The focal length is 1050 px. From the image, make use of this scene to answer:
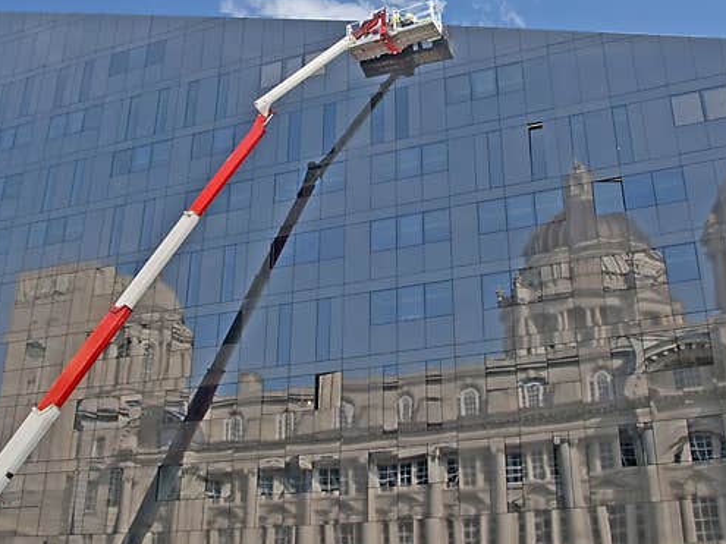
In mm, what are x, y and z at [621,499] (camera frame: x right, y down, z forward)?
(9547, 8411, 40004)

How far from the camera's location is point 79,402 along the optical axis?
50.5m

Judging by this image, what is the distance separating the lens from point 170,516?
153 ft

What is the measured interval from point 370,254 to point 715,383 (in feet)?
52.8

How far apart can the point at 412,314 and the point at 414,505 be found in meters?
8.20

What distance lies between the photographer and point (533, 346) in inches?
1712

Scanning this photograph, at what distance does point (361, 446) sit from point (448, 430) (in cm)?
385

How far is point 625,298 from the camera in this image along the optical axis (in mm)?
42898

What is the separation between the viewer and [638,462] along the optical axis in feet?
132

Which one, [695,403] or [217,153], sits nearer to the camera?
[695,403]

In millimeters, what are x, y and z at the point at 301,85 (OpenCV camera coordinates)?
(-3244, -9792, 54720)

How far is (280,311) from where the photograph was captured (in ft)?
160

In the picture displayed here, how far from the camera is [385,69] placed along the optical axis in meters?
53.3

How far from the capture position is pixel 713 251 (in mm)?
42453

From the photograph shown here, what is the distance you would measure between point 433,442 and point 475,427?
187 centimetres

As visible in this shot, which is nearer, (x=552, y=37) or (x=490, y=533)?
(x=490, y=533)

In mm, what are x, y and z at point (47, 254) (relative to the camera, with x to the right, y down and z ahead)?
(-17338, -959, 56935)

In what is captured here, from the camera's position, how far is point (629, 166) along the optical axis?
45.7m

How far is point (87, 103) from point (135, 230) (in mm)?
10900

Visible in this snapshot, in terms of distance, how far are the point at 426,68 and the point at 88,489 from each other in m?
26.1

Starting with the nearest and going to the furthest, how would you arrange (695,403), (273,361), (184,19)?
1. (695,403)
2. (273,361)
3. (184,19)

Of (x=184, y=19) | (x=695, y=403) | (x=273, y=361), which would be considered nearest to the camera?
(x=695, y=403)
